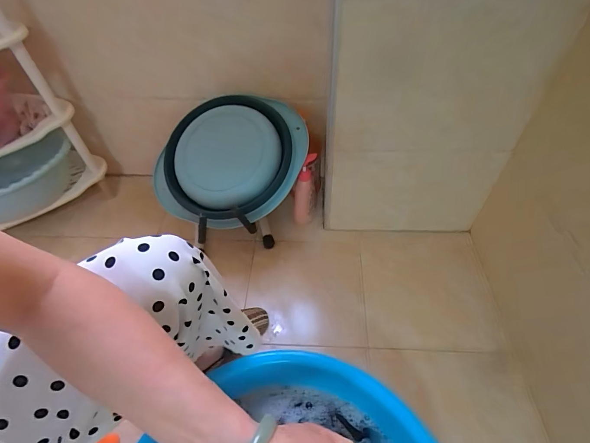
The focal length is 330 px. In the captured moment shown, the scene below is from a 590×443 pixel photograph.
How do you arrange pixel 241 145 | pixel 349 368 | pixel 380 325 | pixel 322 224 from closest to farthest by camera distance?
pixel 349 368
pixel 380 325
pixel 241 145
pixel 322 224

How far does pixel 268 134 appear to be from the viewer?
2.769 ft

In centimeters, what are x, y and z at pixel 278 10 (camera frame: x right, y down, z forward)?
(-3.9, -51.0, 78.9)

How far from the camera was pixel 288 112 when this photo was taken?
2.810ft

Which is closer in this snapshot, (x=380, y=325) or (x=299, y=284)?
(x=380, y=325)

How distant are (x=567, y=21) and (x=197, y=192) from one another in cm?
78.7

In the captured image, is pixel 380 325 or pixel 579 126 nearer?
pixel 579 126

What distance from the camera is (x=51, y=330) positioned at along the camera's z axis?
9.98 inches

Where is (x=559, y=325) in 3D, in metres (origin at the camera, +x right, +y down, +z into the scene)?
(0.551, 0.217, 0.681)

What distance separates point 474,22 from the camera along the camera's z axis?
1.764 ft

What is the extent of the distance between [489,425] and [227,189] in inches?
29.32

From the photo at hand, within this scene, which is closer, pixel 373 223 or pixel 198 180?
pixel 198 180

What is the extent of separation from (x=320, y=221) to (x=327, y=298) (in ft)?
0.82

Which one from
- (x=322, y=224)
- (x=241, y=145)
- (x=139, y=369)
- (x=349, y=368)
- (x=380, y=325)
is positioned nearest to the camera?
(x=139, y=369)

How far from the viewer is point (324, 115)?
0.92m

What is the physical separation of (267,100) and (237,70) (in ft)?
0.37

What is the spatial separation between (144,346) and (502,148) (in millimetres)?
767

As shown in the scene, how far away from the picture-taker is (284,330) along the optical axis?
0.79 m

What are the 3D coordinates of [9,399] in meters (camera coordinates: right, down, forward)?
(-0.265, 0.165, 0.303)

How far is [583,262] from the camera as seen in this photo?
0.64 m

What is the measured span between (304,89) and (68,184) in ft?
2.58

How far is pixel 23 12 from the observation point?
78.0cm

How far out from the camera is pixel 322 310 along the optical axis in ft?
2.66
